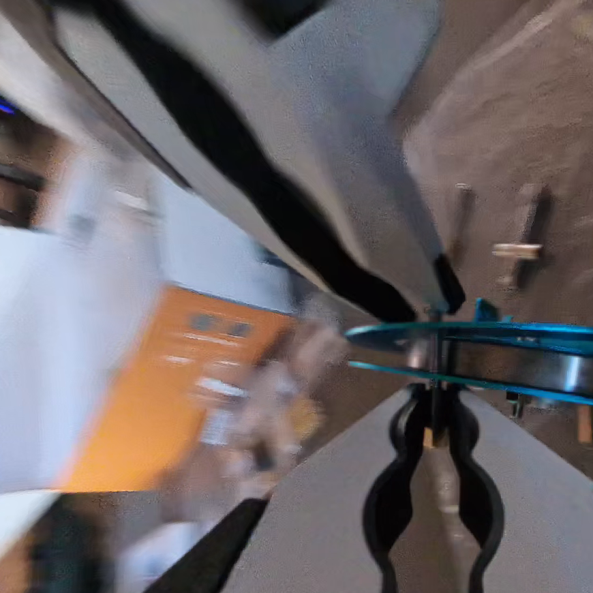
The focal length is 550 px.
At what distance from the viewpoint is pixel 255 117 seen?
12.6 centimetres

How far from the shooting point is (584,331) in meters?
0.111

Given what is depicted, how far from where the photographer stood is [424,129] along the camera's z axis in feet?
1.117

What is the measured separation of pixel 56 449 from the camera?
56.9 cm

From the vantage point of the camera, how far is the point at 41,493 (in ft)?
1.787
